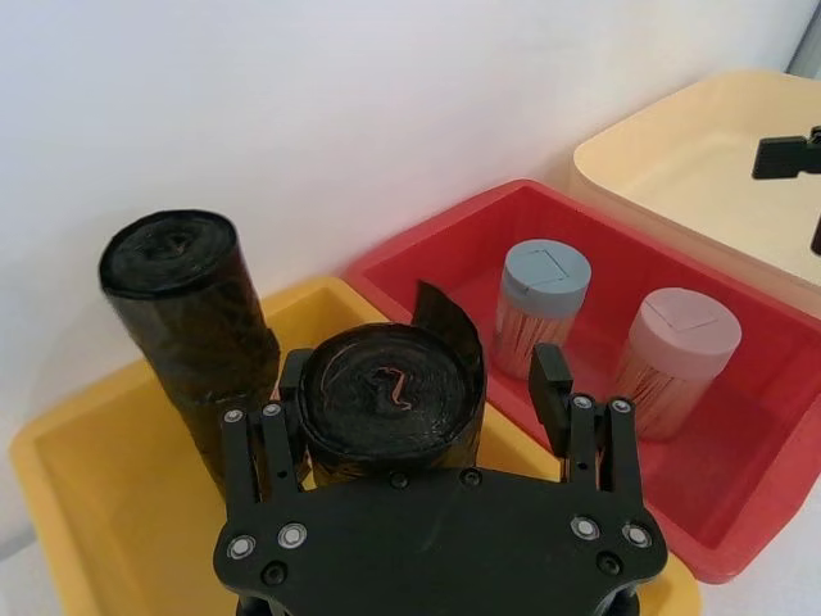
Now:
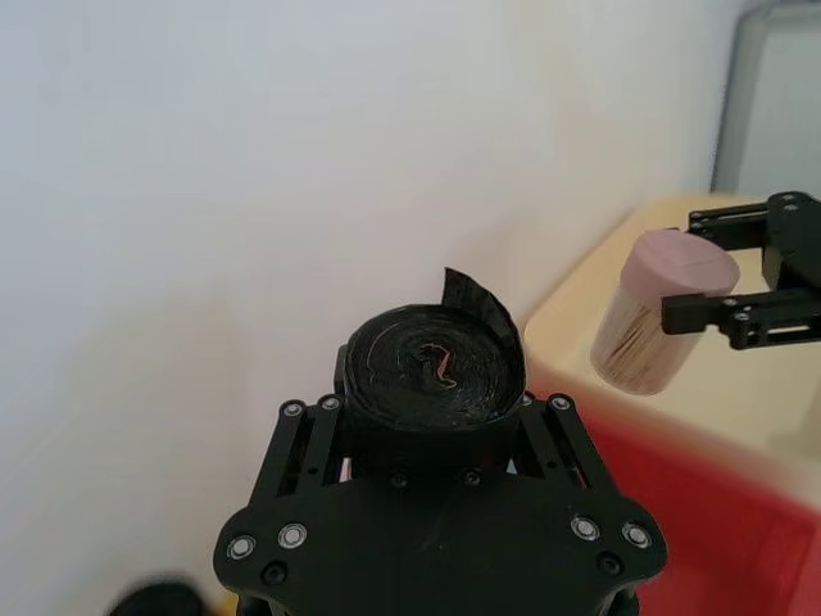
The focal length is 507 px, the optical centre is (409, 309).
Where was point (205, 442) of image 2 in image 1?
[259, 105]
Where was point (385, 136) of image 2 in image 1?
out of view
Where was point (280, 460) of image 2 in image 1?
on the gripper
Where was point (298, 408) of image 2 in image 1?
on the gripper
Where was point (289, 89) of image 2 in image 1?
out of view
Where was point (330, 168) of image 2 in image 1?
out of view
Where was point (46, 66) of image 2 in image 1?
out of view
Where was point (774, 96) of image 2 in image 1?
out of view
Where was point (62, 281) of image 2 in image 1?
out of view
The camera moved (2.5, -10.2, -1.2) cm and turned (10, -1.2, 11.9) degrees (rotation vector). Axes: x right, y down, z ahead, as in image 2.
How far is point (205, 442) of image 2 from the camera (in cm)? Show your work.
Same point in image 1: (259, 105)
Lens distortion: small
Without the rotation = (259, 105) rotated by (-10, 1.2, -11.9) degrees = (249, 234)
Parallax in y = 234 - 442 = -208 px
Pixels from centre = 234 - 309 = -75 px
Depth = (focal length * move down - pixels from centre * move ahead) / parallax = (507 * (-10.2) - (-75) * (-1.2)) / (-208) = (-5171.4 - 90) / (-208) = -5261.4 / (-208) = 25.3 cm
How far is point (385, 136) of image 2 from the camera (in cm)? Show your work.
Same point in image 1: out of view, so can't triangulate
Estimated depth ≈ 29.6 cm
